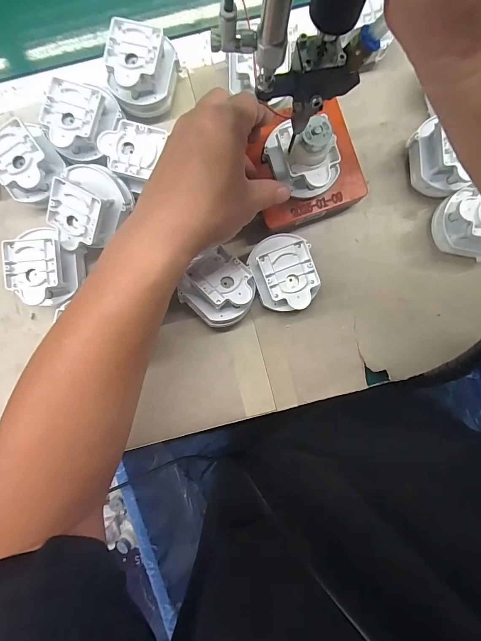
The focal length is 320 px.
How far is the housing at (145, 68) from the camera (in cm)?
29.2
